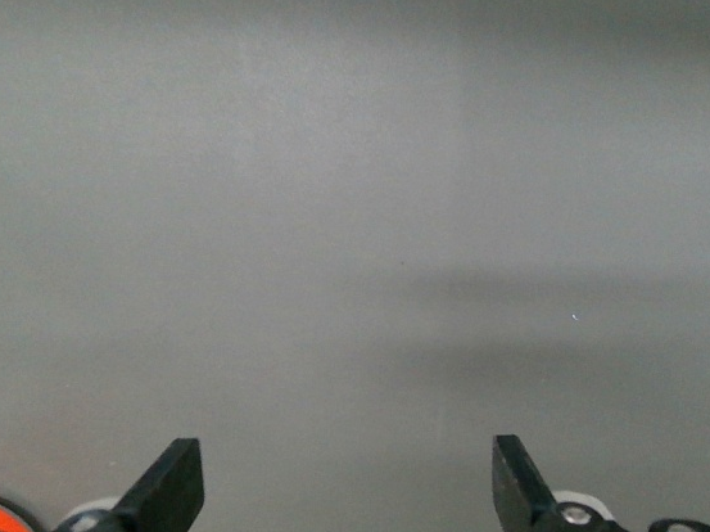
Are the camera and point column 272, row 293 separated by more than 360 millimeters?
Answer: yes
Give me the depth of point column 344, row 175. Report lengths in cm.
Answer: 50.2 centimeters
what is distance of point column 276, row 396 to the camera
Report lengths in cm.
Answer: 55.5 centimeters
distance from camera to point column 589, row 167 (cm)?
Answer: 48.4 centimeters
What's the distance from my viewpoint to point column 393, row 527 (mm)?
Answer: 580 millimeters
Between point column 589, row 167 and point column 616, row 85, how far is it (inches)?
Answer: 3.1 inches
